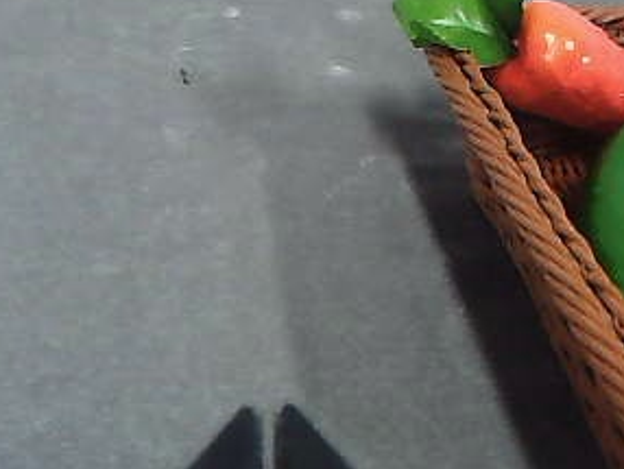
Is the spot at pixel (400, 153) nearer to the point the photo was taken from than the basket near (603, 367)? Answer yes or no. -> no
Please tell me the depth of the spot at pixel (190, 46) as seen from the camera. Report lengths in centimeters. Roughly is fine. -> About 51 centimeters.
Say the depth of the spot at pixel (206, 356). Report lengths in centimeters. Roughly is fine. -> 32 centimeters, roughly.
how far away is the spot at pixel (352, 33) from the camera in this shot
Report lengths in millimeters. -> Around 545 millimeters.
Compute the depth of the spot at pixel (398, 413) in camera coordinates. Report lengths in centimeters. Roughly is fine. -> Roughly 31 centimeters from the viewpoint.
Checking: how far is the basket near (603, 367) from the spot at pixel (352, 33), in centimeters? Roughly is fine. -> Just about 34 centimeters.
